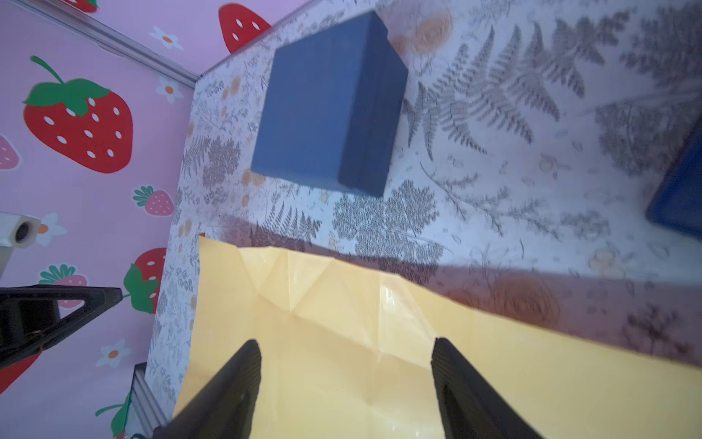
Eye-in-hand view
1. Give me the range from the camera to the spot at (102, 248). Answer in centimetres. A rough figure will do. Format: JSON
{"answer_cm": 58}
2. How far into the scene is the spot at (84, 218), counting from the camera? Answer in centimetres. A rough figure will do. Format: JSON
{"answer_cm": 55}
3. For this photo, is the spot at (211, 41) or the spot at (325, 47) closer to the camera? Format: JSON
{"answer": "spot at (325, 47)"}
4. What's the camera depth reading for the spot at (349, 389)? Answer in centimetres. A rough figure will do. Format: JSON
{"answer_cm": 25}
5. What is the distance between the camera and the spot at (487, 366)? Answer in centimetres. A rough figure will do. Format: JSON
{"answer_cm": 18}
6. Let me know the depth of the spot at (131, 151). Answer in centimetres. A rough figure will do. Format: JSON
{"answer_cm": 61}
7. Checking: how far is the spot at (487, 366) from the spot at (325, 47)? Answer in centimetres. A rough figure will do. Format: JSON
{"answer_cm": 27}
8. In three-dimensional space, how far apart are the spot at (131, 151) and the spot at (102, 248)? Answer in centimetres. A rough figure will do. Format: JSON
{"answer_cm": 23}
